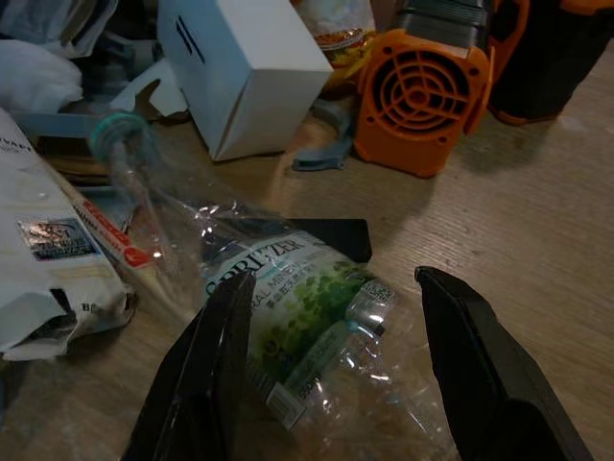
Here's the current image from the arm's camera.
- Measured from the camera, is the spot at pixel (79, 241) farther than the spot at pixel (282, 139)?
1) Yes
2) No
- 2) No
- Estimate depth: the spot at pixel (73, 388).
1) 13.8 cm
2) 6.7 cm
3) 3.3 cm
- 1) 13.8 cm
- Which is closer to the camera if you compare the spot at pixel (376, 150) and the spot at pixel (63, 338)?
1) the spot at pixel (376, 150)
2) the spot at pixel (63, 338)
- 2) the spot at pixel (63, 338)
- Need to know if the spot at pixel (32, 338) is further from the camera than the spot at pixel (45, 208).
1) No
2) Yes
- 1) No
